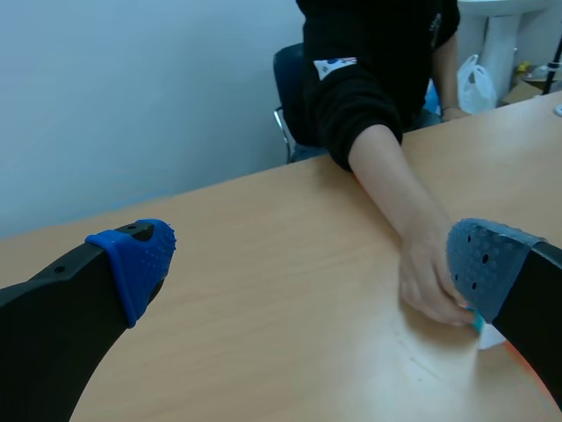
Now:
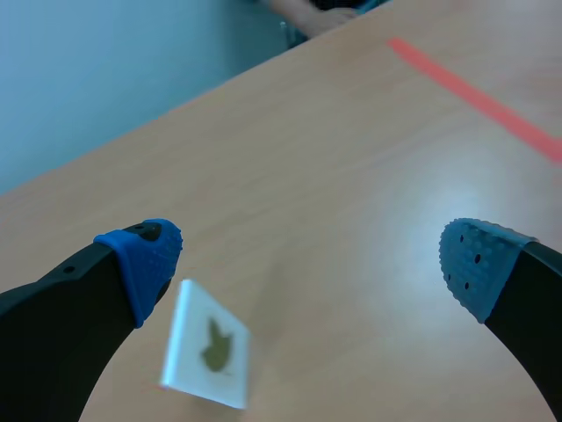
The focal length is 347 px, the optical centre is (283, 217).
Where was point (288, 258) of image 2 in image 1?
[248, 326]
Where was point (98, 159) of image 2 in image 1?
[110, 220]
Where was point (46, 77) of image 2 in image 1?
[82, 144]
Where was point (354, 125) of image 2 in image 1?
[321, 229]
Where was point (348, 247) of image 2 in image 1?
[297, 324]
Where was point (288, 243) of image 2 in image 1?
[251, 314]
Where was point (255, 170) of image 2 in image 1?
[238, 251]
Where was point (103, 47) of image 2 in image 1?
[135, 128]
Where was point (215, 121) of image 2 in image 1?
[214, 207]
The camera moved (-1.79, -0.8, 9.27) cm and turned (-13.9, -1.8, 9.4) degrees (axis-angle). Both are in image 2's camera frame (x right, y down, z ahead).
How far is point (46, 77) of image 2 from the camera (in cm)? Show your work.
In image 1: (82, 144)
Lens distortion: small
Without the rotation = (82, 144) rotated by (13.9, 1.8, -9.4) degrees = (66, 89)
Shift in x = 66 - 46 = 20 px
Pixels from centre = 66 - 283 = -217 px
Depth = (focal length × move right - pixels from centre × move ahead) / shift = (347 × (-1.79) - (-217) × 9.27) / 20 = (-621.13 - (-2011.59)) / 20 = 1390.46 / 20 = 69.5 cm
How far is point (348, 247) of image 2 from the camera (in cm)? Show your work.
In image 1: (297, 324)
Lens distortion: small
Without the rotation = (297, 324) rotated by (13.9, 1.8, -9.4) degrees = (317, 233)
Shift in x = 317 - 348 = -31 px
Pixels from centre = 317 - 283 = 34 px
Depth = (focal length × move right - pixels from centre × move ahead) / shift = (347 × (-1.79) - 34 × 9.27) / (-31) = (-621.13 - 315.18) / (-31) = -936.31 / (-31) = 30.2 cm
